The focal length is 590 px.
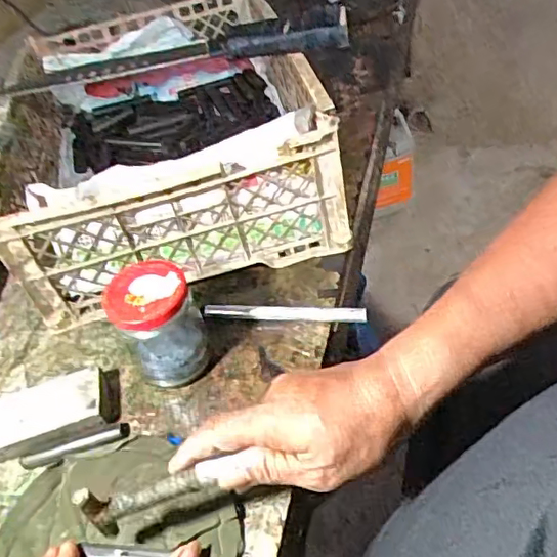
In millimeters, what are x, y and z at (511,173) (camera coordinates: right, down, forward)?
(568, -256, 1427)

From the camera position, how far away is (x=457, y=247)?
1.28 m

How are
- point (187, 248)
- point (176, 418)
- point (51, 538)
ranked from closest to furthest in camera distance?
point (51, 538)
point (176, 418)
point (187, 248)

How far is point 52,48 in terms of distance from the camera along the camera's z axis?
775 millimetres

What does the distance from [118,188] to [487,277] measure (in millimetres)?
299

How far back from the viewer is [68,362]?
1.791ft

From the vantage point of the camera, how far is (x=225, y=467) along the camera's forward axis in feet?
1.20

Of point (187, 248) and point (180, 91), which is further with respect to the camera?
point (180, 91)

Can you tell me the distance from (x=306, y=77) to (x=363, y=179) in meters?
0.14

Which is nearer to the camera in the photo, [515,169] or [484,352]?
[484,352]

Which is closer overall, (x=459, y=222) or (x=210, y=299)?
(x=210, y=299)

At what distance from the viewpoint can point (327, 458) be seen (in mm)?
338

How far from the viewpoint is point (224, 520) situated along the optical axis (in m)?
0.41

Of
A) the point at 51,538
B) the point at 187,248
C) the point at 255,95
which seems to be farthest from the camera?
the point at 255,95

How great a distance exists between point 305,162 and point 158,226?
142 mm

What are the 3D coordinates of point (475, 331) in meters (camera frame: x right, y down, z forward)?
(0.117, 0.031, 0.347)

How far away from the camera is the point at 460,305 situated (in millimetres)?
356

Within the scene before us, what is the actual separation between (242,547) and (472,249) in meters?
1.01

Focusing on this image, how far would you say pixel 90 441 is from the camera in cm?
46.4

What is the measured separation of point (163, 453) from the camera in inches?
17.88

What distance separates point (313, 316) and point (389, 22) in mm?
602

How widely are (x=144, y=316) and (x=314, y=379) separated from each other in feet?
0.49

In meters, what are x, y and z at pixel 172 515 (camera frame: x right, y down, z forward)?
(-0.074, 0.165, 0.414)
